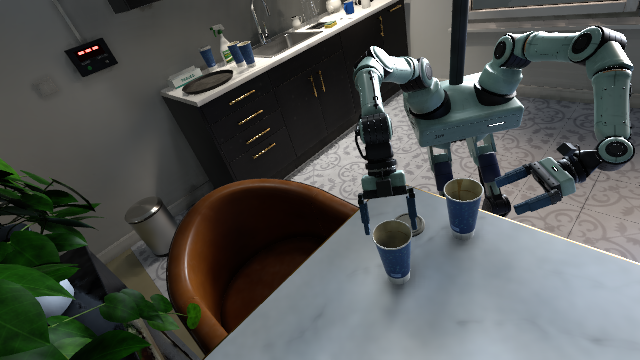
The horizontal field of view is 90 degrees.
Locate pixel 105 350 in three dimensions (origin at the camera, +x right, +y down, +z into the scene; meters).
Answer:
(-0.186, 0.148, 0.279)

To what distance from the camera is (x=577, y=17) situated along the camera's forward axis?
2.287m

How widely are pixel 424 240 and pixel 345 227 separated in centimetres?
24.0

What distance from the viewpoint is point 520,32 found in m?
2.507

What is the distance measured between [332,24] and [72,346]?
2575 millimetres

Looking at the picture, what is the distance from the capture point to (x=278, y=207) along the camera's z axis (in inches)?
53.60

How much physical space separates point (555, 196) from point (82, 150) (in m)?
2.476

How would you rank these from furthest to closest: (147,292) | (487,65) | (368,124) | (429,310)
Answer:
(147,292) → (487,65) → (429,310) → (368,124)

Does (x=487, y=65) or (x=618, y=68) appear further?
(x=487, y=65)

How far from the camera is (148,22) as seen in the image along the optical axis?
6.966 ft

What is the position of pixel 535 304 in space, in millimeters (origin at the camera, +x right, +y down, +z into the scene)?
(462, 267, 689)

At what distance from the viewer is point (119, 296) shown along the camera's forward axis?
536 mm

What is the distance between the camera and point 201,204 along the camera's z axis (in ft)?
4.085

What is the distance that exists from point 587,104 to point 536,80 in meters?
0.400

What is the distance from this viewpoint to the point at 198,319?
84.9 centimetres

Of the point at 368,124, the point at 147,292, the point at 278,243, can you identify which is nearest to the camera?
the point at 368,124

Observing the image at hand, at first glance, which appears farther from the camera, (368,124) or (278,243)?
(278,243)

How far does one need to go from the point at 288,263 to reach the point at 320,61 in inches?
67.02

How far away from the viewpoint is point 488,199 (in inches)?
53.46

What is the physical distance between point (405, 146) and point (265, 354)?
2.134 metres

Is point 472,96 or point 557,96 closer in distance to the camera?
point 472,96

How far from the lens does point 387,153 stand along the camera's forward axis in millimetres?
696

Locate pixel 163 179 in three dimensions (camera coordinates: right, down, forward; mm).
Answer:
(-1210, -4, 2485)
